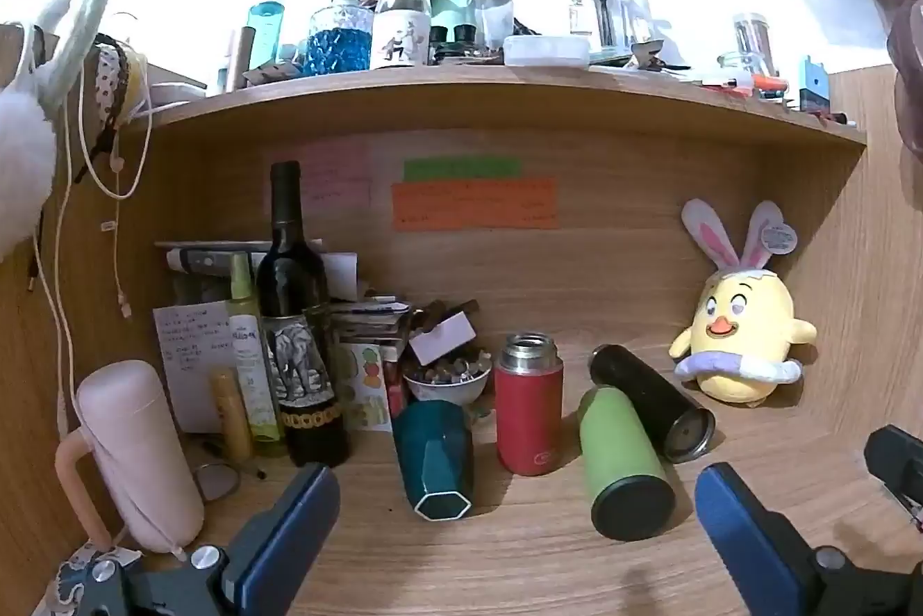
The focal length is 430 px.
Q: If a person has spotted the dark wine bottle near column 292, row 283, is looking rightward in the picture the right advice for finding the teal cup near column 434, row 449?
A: yes
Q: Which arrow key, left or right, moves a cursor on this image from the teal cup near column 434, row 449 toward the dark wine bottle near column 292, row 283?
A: left
